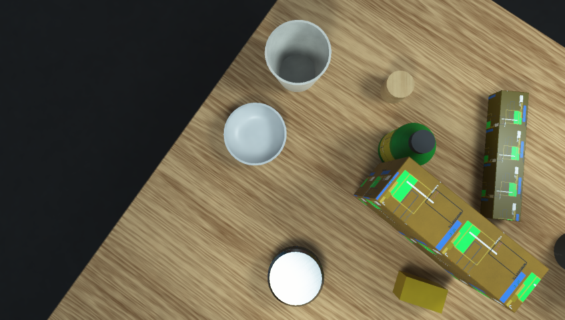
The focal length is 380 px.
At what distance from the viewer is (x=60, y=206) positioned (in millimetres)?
1366

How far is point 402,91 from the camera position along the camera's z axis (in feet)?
1.870

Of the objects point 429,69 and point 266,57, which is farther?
point 429,69

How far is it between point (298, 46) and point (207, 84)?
0.845 meters

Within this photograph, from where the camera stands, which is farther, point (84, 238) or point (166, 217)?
point (84, 238)

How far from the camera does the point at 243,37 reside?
4.542ft

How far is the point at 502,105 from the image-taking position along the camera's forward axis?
569 mm

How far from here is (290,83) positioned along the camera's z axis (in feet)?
1.709

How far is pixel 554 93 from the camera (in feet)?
1.987

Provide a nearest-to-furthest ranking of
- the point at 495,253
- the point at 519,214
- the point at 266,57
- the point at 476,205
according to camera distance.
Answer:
the point at 495,253, the point at 266,57, the point at 519,214, the point at 476,205

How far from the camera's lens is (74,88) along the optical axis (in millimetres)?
1391

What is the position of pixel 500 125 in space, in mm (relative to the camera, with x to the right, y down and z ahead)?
(325, -52, 567)

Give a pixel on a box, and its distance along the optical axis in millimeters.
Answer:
(451, 232), 440 millimeters

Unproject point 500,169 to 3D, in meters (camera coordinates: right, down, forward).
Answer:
(0.323, 0.013, 0.563)

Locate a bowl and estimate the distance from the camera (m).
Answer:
[254,134], 0.611 m

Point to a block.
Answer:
(420,292)

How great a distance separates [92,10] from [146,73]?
31.4 centimetres

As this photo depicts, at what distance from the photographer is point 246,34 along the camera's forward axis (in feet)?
4.544

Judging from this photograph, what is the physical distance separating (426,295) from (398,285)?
0.041 meters

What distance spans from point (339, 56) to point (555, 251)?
0.448 metres

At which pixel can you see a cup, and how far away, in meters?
(298, 54), 0.617 meters
